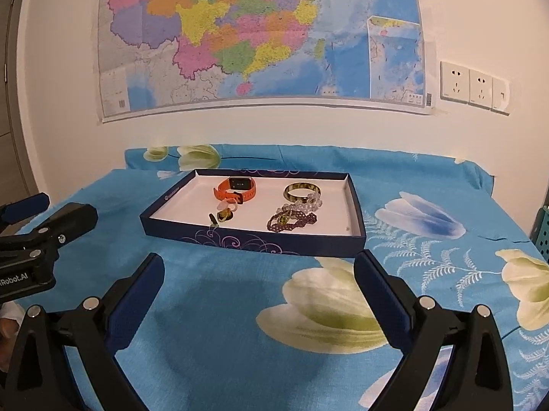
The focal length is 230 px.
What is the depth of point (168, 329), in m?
0.176
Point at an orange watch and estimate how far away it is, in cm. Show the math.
Position in the image: (234, 184)
Edges: (213, 190), (255, 190)
Size in pixels = 255 − 213 = 42 px
True size ≈ 7.5 cm
Distance = focal length × true size ÷ size in pixels = 230 × 7.5 ÷ 42 = 41.1 cm
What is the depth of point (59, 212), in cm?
11.0
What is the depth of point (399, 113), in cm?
42.3
